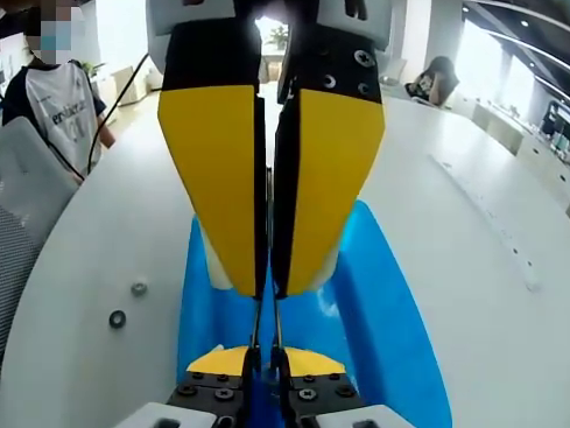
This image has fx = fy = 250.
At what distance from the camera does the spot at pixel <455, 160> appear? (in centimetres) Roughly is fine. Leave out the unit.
40

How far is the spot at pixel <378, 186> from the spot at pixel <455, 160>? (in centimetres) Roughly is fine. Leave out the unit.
26

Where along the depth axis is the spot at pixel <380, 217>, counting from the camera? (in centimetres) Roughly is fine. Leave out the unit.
25

